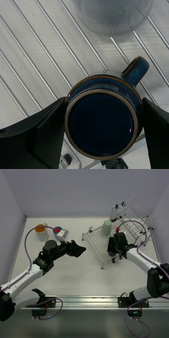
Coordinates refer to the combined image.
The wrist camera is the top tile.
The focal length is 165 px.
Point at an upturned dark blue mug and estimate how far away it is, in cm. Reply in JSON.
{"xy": [103, 123], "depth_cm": 11.5}
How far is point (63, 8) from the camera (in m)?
0.229
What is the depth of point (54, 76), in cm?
24.3
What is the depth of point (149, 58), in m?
0.226
